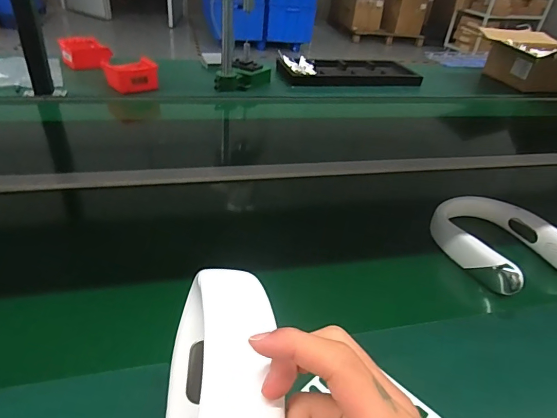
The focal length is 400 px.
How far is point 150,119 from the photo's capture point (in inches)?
47.54

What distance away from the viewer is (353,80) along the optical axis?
1.338 m

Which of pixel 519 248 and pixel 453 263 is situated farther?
pixel 519 248

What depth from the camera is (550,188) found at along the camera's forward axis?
1.889m

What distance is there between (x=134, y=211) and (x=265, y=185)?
1.542 feet

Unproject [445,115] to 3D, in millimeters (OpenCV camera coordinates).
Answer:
(686, -384, 1647)

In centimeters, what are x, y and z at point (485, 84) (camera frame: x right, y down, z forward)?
(86.4, -52.0, 166.9)

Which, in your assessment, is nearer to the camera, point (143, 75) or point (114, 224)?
point (143, 75)

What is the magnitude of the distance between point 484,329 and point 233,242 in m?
1.155

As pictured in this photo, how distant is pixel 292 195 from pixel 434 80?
867mm

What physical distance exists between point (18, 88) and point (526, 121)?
1718mm

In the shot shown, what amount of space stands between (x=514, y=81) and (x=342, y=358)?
67.76 inches

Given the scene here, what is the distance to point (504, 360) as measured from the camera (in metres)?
0.494

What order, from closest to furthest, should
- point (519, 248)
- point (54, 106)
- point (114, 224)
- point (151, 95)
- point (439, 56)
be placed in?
point (519, 248) → point (54, 106) → point (151, 95) → point (114, 224) → point (439, 56)

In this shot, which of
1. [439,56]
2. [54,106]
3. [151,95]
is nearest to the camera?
[54,106]

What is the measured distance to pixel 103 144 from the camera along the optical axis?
116.9 centimetres

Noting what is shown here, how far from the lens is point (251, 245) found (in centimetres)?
159.0

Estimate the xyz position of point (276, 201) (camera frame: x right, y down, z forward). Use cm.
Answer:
(-0.6, -3.0, 148.6)

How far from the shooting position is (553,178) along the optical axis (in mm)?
1860

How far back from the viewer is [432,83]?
5.788 feet

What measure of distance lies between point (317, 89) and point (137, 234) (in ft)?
2.642

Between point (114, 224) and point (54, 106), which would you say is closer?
point (54, 106)

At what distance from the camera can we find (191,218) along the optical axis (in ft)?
5.012
